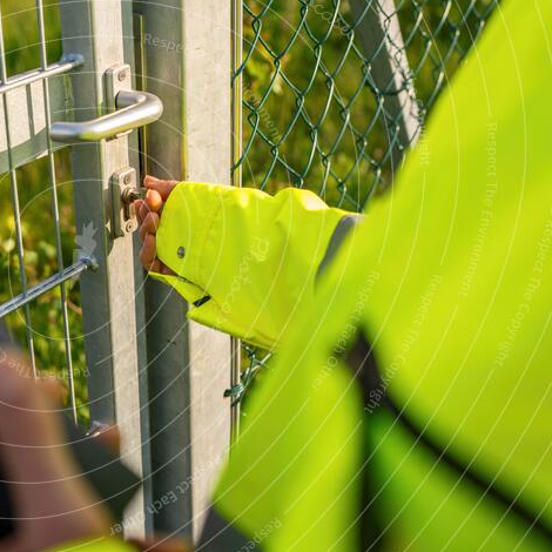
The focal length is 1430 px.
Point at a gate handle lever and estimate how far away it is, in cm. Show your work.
Pixel: (113, 121)
Opposite edges: (54, 140), (161, 102)
Apparent size = sqrt((161 - 54)^2 + (140 - 102)^2) = 114 px
True size: about 12.5 cm
Depth = focal length * true size / apparent size = 1430 * 12.5 / 114 = 156.8 cm
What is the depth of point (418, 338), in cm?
118.2
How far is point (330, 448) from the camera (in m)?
1.211
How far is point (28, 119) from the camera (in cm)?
158.2
